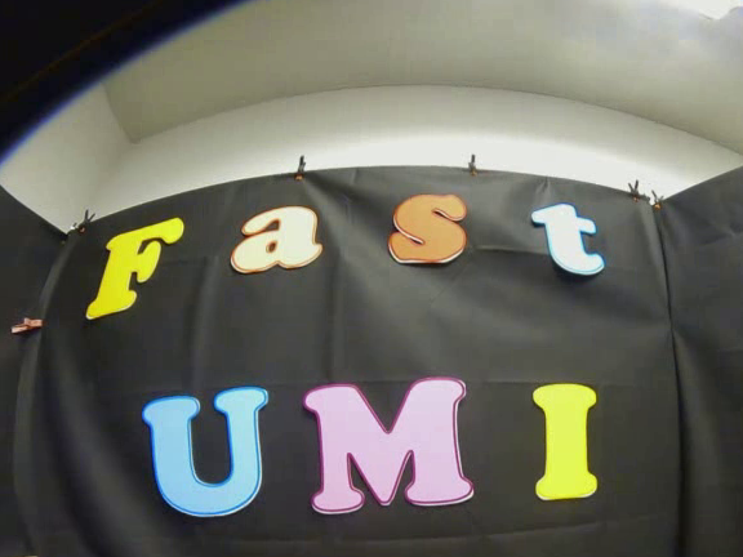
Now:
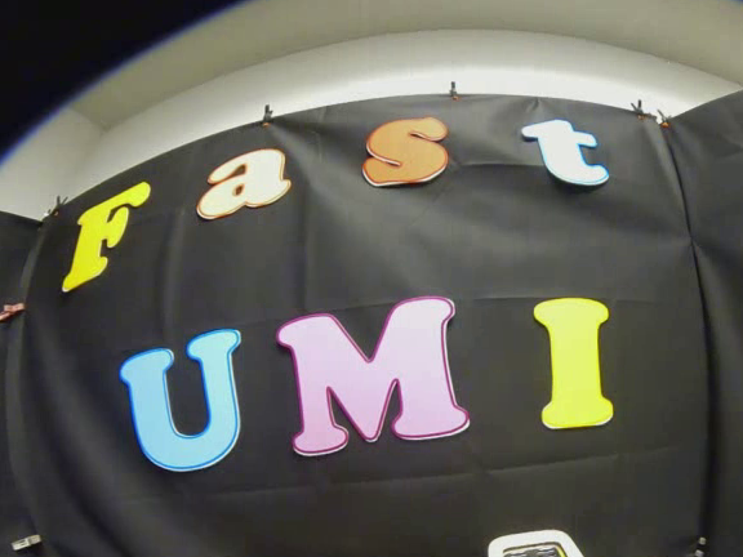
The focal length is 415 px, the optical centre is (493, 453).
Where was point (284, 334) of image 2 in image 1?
[310, 400]
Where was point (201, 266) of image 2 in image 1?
[233, 320]
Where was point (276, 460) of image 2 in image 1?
[294, 515]
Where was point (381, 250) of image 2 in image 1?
[402, 327]
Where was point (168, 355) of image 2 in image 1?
[194, 403]
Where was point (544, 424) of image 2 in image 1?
[538, 496]
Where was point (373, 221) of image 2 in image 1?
[396, 297]
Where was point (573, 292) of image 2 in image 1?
[567, 377]
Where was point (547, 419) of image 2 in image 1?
[540, 491]
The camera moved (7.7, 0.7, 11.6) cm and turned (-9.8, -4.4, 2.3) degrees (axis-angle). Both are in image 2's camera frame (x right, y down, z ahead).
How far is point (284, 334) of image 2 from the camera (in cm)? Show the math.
Match in image 1: (310, 400)
Lens distortion: too large to triangulate
Estimated depth ≈ 74.2 cm
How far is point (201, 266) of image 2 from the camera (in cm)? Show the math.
Match in image 1: (233, 320)
Lens distortion: too large to triangulate
Estimated depth ≈ 67.4 cm
